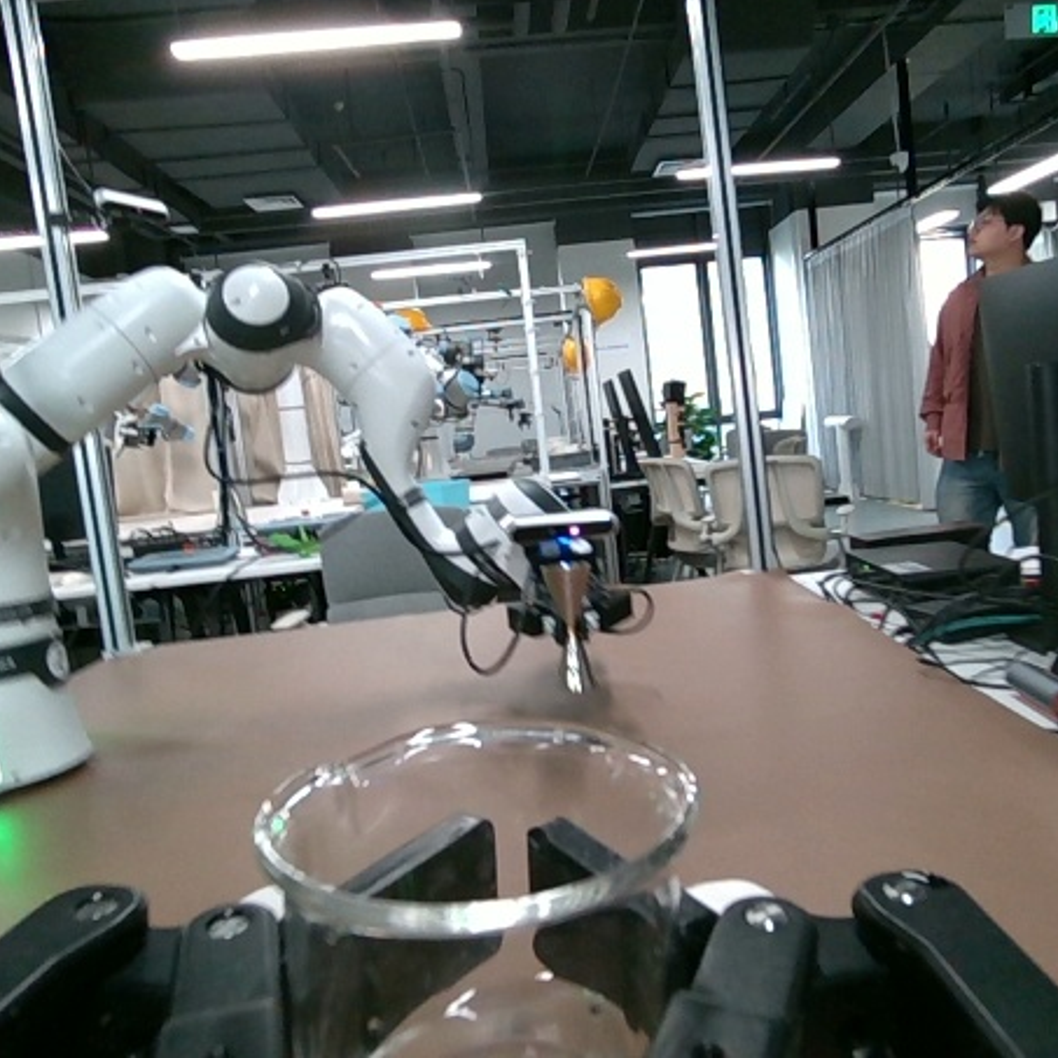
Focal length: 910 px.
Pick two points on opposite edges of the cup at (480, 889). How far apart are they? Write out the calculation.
True size ≈ 4.8 cm
Edge pixels: (283, 889), (678, 889)
Size in pixels = 678 − 283 = 395 px
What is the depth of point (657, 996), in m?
0.092
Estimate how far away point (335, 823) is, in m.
0.126
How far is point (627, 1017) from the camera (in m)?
0.088
